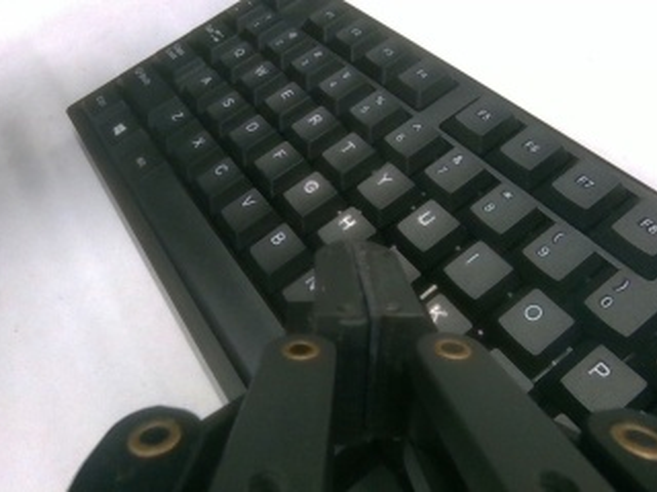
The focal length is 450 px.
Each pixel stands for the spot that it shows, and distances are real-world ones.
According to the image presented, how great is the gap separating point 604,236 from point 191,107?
0.151 m

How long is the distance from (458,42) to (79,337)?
196 millimetres

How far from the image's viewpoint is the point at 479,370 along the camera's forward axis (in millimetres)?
65

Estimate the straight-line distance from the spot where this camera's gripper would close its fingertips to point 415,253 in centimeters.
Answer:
2.5

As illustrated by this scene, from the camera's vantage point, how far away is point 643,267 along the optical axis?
0.115 metres

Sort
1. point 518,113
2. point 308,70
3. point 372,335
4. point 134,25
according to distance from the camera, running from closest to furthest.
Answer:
point 372,335 → point 518,113 → point 308,70 → point 134,25

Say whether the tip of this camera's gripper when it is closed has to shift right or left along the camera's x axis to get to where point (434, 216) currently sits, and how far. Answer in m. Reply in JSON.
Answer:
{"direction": "right", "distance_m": 0.026}

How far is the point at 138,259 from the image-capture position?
0.164m

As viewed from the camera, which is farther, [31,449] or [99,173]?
[99,173]

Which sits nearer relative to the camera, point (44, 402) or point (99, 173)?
point (44, 402)

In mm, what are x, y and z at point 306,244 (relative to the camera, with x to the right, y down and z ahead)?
(-7, 0, 137)

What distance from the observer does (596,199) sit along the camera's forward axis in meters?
0.123

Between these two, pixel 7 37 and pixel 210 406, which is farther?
pixel 7 37

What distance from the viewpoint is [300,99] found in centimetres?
16.3

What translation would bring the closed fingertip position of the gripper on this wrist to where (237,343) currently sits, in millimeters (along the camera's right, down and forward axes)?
(-30, 20, 10)

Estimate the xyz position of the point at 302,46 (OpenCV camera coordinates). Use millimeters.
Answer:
(-10, -81, 180)

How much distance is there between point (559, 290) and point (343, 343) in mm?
68

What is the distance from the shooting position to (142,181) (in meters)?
0.160

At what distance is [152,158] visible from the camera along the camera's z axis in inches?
6.45

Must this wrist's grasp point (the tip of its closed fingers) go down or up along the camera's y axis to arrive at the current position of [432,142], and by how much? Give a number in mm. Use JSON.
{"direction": "up", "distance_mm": 39}

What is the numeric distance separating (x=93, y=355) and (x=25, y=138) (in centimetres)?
12.8

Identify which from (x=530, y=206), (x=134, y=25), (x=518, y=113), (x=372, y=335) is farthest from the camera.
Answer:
(x=134, y=25)

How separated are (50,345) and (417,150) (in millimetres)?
141

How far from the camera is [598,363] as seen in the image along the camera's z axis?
0.103 metres

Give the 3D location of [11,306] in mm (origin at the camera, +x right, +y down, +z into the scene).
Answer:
(-118, 23, 161)

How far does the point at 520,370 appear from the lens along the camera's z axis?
10.9cm

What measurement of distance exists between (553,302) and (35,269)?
0.584 ft
